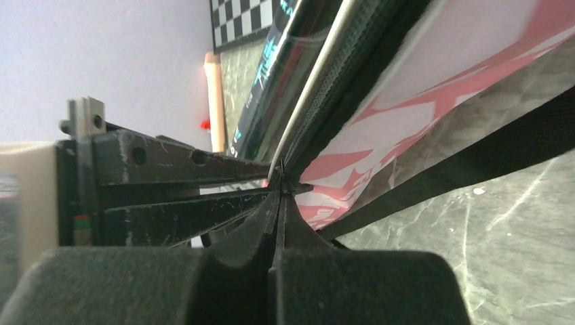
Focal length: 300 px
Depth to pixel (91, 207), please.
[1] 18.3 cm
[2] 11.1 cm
[2]

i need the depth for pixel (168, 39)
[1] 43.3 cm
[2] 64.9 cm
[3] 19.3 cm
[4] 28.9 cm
[2]

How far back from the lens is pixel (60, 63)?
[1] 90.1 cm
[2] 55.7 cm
[2]

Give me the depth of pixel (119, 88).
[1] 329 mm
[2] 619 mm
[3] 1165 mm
[2]

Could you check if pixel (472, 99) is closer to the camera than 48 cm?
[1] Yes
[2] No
[1]

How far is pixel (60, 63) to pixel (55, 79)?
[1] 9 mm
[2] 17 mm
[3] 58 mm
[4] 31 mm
[4]

